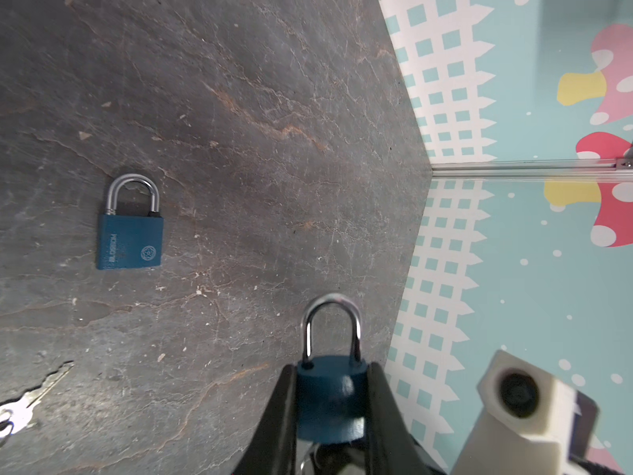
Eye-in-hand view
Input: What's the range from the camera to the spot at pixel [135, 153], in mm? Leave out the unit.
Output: 197
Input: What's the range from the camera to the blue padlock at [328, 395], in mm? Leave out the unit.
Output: 80
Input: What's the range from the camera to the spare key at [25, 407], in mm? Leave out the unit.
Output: 171
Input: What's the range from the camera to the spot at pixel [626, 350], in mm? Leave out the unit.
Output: 461
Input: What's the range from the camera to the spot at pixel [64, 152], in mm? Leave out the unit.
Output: 169
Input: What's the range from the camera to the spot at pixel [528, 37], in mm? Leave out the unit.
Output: 428
